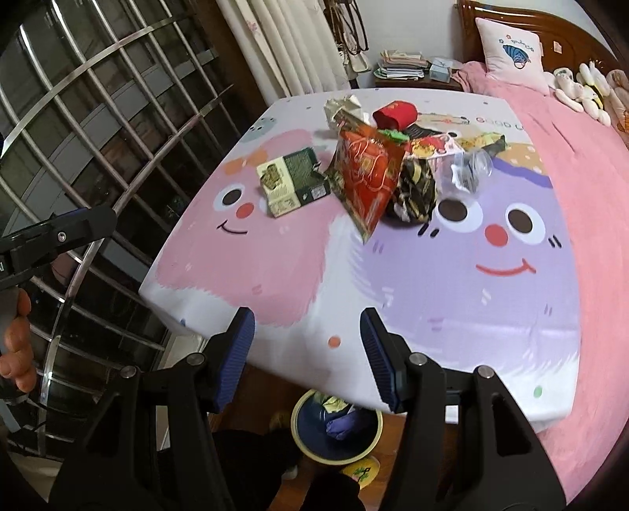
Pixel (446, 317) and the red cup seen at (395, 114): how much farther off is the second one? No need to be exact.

0.11 m

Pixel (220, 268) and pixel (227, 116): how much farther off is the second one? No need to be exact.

0.46 m

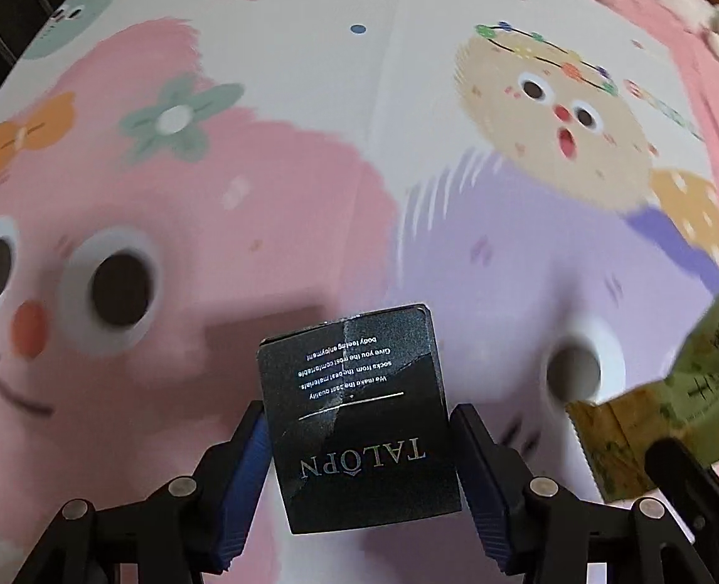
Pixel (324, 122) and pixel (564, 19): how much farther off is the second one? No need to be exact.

0.08 m

